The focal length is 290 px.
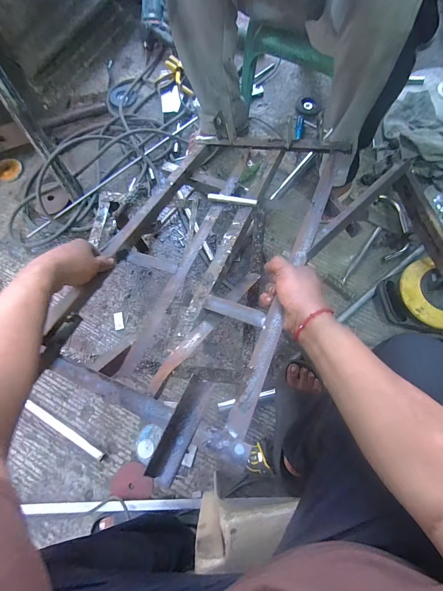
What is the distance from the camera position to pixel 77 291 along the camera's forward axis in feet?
1.556

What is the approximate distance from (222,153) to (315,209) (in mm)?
683

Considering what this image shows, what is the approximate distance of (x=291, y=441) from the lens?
2.020 feet

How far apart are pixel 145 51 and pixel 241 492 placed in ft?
5.201

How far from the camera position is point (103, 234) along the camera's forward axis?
63.3 cm

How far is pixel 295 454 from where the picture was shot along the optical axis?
1.996 feet

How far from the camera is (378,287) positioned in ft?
2.748

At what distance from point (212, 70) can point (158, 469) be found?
3.110 feet

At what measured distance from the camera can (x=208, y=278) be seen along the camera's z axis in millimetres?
487

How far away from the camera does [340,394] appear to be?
0.320m

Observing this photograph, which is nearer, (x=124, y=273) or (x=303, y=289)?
(x=303, y=289)

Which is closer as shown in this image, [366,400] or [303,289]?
[366,400]

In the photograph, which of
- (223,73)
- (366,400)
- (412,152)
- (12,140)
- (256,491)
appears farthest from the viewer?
(12,140)

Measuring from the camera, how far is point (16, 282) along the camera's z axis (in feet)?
1.102

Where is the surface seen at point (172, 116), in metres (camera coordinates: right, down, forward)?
(-0.179, -0.656, 1.074)

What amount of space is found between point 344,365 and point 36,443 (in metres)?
0.825

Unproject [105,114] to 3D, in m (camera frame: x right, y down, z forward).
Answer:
(-0.436, -0.678, 1.100)

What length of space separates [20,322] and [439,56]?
5.562 ft

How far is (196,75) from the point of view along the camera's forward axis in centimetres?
80.4

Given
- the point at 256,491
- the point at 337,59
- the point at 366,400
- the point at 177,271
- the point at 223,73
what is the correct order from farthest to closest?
the point at 223,73 > the point at 256,491 > the point at 337,59 > the point at 177,271 > the point at 366,400

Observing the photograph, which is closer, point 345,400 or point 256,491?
point 345,400

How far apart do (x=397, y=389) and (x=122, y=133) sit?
1.111m

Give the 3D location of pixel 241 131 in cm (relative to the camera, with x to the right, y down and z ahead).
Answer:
(6.9, -56.0, 100.4)
